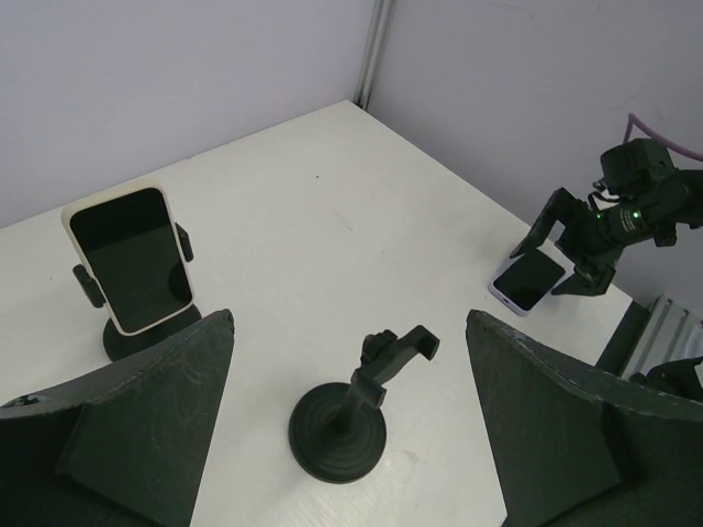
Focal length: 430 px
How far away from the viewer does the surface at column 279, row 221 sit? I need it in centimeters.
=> 68.8 centimeters
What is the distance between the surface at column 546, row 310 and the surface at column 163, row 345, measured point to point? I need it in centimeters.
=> 67.3 centimeters
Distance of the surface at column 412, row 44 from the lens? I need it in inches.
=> 33.7 inches
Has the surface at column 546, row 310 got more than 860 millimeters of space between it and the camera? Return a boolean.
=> False
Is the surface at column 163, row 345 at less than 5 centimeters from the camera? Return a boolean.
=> False
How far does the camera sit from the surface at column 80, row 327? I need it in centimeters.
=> 51.3 centimeters
